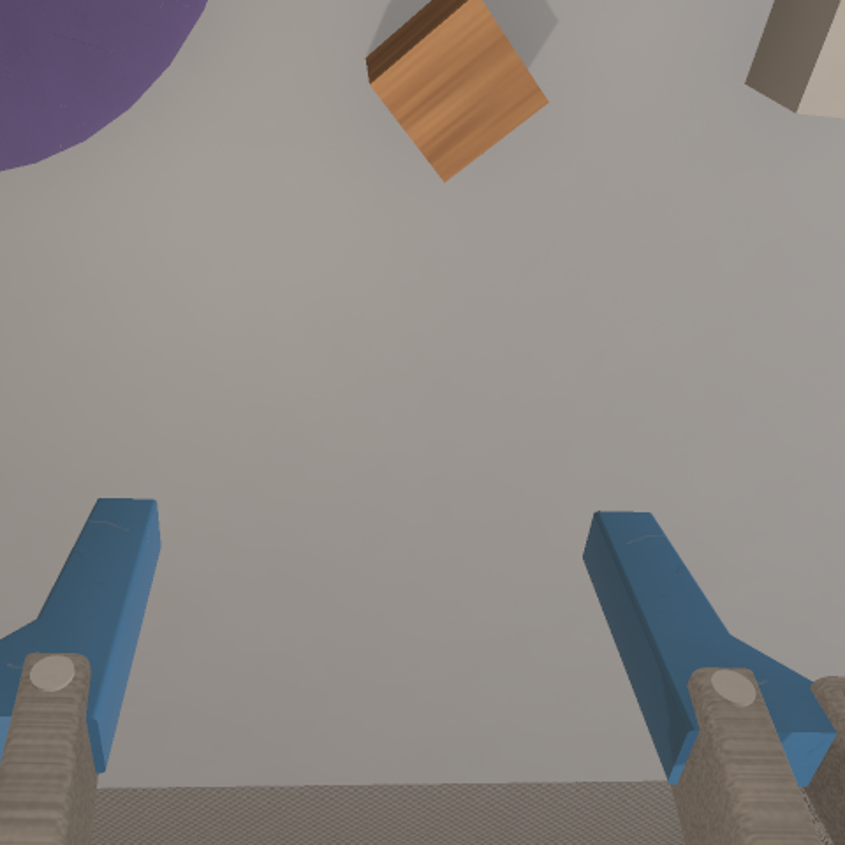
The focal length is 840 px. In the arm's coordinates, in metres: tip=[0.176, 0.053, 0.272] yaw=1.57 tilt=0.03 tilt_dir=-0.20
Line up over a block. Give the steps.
Block: at (453, 83)
Going straight down, the gripper lands at: (350, 127)
Error right in the image ≈ 0.029 m
Error up in the image ≈ 0.025 m
Image right, in the arm's axes = (cos(yaw), sin(yaw)) = (cos(1.57), sin(1.57)) = (0.001, 1.000)
Image up, in the arm's axes = (-sin(yaw), cos(yaw)) = (-1.000, 0.001)
Move = error right × image right + error up × image up = 0.029 × (0.001, 1.000) + 0.025 × (-1.000, 0.001) = (-0.025, 0.029) m
Goal = tip + move = (0.176, 0.053) + (-0.025, 0.029) = (0.151, 0.082) m
Length of the move = √((-0.025)² + 0.029²) = 0.038 m
Lined up before the move (within 0.02 m)? 0.038 ≥ 0.02, so no
